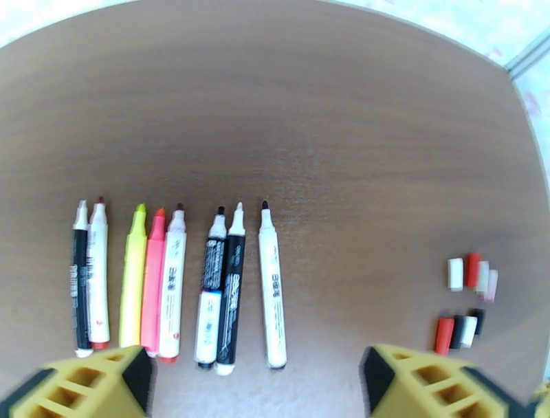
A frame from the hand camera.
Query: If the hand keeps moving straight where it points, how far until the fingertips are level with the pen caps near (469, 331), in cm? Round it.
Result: 9 cm.
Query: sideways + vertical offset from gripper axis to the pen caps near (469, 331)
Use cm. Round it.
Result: 23 cm right, 14 cm down.
